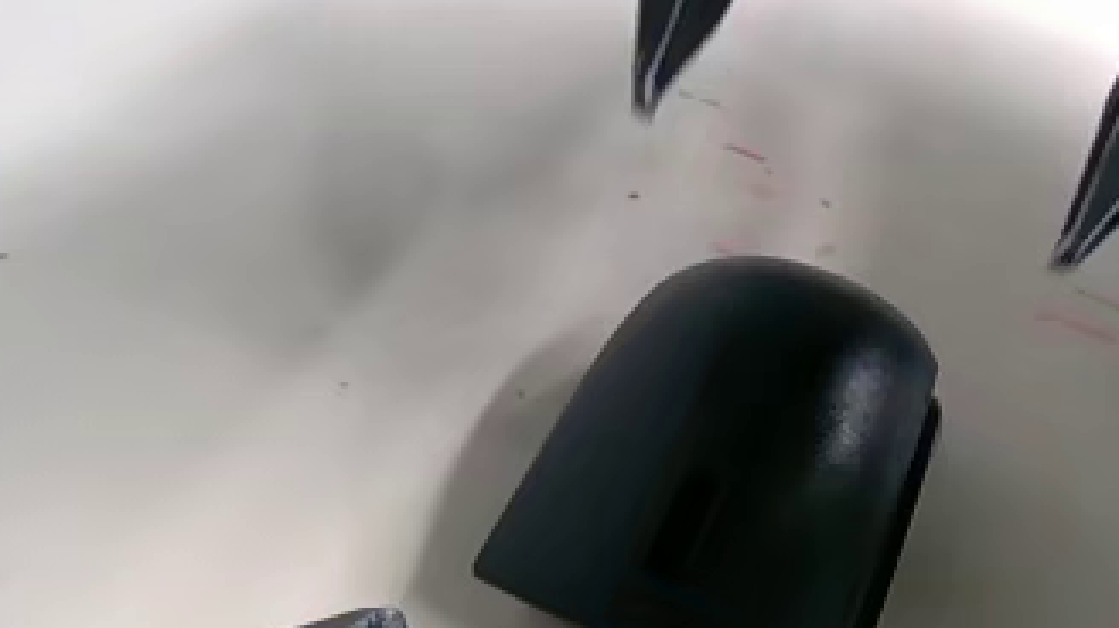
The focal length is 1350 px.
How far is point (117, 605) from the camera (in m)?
0.200
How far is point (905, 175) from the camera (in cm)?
37.2
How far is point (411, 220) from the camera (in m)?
0.294
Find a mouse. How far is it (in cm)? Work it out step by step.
Position in the image: (728, 476)
Edges: (574, 392), (902, 537)
Size in the image = sqrt((902 - 574)^2 + (537 - 392)^2) = 359 px
Physical size ≈ 6.2 cm
Depth = focal length * physical size / size in the image = 1350 * 6.2 / 359 = 23.3 cm
